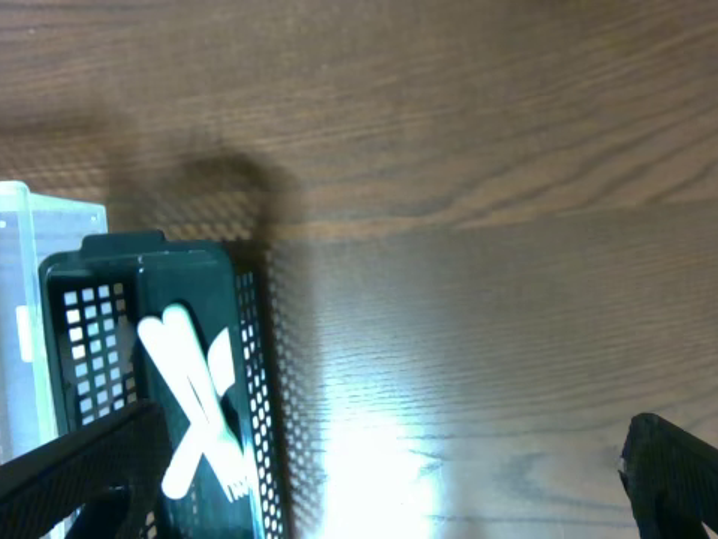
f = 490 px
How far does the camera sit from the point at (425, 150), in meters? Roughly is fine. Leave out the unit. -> 0.36
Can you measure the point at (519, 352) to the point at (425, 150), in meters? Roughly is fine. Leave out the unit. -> 0.17
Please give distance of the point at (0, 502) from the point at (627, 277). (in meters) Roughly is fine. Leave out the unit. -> 0.38
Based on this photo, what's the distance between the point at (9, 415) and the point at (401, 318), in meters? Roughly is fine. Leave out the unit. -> 0.34
